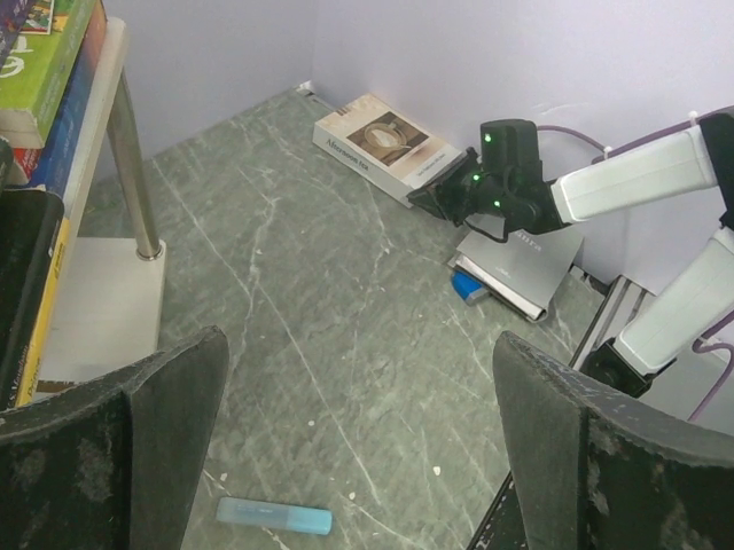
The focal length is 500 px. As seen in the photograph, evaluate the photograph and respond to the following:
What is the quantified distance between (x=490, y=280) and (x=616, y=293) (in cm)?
25.3

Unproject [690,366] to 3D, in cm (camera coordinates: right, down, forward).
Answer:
(51.1, 14.4, 76.0)

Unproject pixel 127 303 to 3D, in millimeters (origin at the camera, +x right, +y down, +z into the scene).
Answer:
(-273, 32, 571)

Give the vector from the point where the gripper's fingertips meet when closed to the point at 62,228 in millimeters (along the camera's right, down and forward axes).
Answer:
(-158, -43, 113)

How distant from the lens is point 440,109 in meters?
0.869

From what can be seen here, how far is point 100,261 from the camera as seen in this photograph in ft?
1.957

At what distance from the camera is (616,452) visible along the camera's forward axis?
7.1 cm

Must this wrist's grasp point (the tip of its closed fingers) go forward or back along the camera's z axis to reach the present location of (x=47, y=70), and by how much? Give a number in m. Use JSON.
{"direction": "forward", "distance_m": 0.110}

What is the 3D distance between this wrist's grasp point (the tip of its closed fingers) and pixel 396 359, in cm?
52.7

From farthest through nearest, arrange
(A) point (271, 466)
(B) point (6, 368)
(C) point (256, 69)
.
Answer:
(C) point (256, 69), (A) point (271, 466), (B) point (6, 368)

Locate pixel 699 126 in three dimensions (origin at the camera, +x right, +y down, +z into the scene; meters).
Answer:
(0.279, -0.125, 0.406)

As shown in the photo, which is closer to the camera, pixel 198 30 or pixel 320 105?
pixel 198 30

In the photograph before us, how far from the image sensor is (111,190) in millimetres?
748

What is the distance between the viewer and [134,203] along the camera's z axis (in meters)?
0.542

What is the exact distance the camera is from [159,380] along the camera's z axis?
0.104 meters

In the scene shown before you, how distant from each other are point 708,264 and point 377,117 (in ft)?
2.043

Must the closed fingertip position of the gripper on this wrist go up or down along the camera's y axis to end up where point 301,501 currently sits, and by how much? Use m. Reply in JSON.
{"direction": "down", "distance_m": 0.230}

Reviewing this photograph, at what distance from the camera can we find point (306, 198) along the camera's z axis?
81.4 cm

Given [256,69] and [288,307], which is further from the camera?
[256,69]

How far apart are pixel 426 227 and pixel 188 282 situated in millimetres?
382

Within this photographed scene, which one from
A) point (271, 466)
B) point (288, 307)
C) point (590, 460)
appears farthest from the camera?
point (288, 307)

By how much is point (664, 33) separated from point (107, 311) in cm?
74.4

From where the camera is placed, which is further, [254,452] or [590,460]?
[254,452]

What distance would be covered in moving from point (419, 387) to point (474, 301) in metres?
0.170

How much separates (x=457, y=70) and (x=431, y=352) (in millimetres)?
463

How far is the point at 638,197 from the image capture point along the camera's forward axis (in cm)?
47.8

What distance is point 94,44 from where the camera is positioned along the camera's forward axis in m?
0.360
